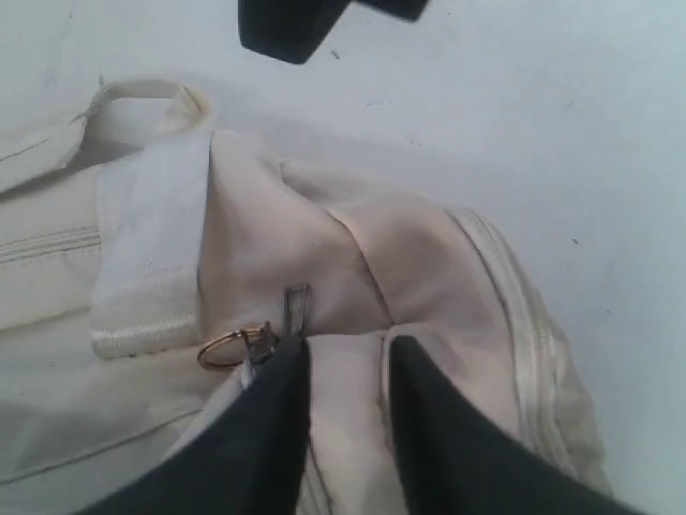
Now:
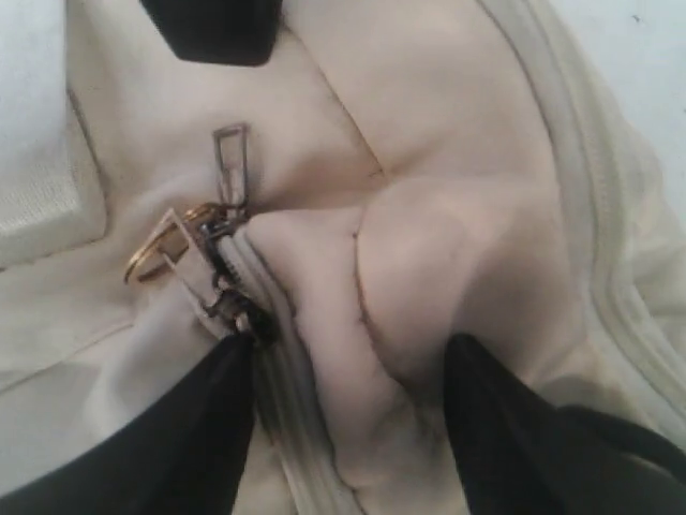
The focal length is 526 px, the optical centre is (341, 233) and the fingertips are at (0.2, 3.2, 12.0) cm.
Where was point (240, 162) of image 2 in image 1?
[301, 308]
